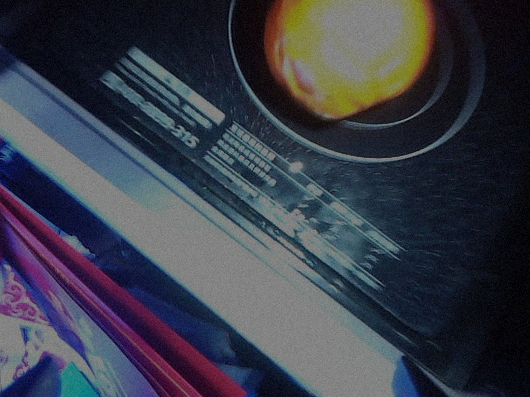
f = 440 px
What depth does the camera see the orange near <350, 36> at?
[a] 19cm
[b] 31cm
a
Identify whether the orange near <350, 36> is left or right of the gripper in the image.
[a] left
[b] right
b
